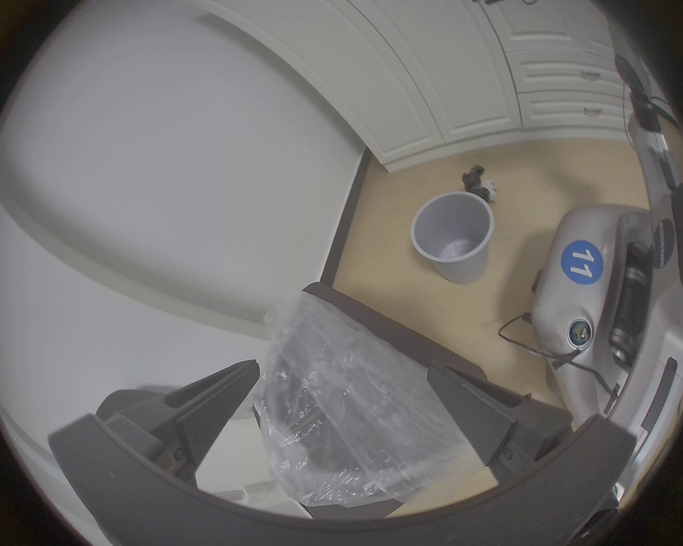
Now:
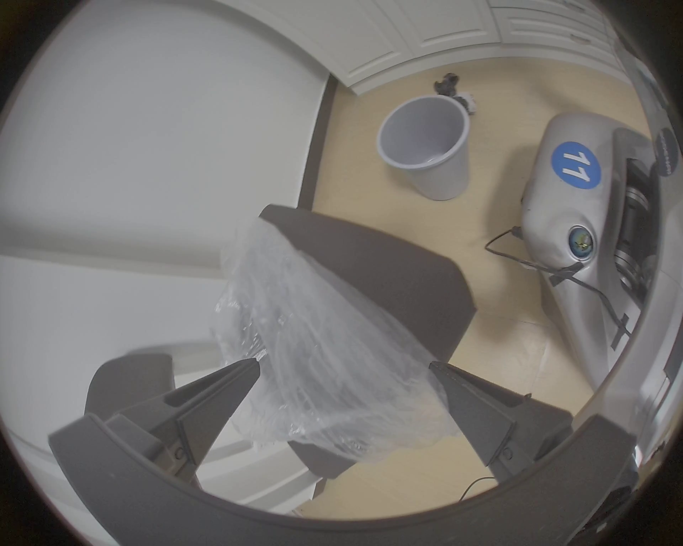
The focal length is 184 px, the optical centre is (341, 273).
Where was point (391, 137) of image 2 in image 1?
[422, 226]
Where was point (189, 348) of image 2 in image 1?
hidden
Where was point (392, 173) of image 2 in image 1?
[416, 253]
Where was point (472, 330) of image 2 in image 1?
hidden
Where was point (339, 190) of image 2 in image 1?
[365, 261]
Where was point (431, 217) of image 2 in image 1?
[450, 298]
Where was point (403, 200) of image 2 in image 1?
[424, 280]
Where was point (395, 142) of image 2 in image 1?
[425, 230]
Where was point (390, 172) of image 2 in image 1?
[414, 252]
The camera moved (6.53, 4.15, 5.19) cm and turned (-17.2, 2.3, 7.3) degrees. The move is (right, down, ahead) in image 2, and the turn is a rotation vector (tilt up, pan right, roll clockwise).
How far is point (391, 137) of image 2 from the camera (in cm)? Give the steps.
Same point in image 1: (422, 226)
Lens distortion: too large to triangulate
Depth ≈ 42.8 cm
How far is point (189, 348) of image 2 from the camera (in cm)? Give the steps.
Same point in image 1: hidden, so can't triangulate
Depth ≈ 36.0 cm
